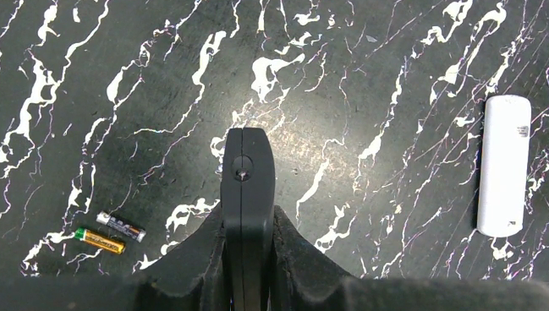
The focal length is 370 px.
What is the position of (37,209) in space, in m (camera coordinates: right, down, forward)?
(-0.203, 0.046, 0.300)

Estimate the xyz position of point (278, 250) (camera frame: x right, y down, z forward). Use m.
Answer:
(0.001, 0.025, 0.096)

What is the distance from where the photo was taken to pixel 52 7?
0.291 meters

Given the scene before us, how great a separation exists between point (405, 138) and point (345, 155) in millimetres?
64

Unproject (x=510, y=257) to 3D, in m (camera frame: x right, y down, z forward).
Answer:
(0.257, 0.111, 0.404)

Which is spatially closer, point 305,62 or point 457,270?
point 305,62

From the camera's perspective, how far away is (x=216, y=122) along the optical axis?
1.071ft

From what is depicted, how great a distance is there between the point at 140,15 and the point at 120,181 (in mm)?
143

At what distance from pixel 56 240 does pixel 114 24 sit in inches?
7.58

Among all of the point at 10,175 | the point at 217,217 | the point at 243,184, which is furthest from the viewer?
the point at 10,175

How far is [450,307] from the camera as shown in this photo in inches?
1.28

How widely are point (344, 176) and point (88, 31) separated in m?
0.260

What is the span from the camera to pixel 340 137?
0.352 m

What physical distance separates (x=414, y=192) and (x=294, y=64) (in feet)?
0.573

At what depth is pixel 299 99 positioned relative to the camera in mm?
341

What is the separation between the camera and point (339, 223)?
1.177ft

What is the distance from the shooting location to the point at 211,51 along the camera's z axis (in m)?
0.321

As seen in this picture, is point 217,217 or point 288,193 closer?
point 217,217

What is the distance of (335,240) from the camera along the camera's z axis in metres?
0.359

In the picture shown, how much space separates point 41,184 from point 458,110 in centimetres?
39.6

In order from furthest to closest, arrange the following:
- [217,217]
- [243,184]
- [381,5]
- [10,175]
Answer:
[381,5], [10,175], [217,217], [243,184]

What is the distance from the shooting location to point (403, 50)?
35.9 centimetres

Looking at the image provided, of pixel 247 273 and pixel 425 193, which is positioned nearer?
pixel 247 273
